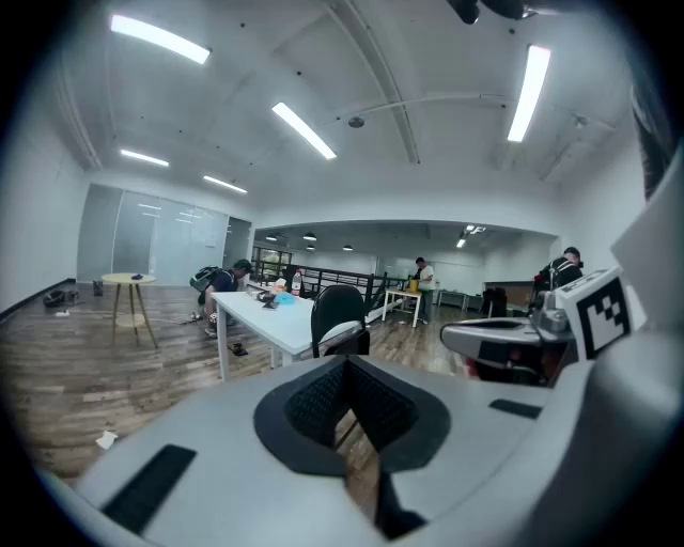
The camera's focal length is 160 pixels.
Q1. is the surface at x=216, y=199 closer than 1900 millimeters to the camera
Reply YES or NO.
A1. NO

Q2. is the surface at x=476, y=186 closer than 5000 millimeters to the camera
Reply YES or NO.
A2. YES

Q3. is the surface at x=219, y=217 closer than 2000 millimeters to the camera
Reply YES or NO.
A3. NO

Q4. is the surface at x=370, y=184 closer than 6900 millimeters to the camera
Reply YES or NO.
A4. YES

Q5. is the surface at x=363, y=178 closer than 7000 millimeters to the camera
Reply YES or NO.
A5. YES

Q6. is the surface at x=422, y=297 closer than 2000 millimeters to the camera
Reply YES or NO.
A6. NO

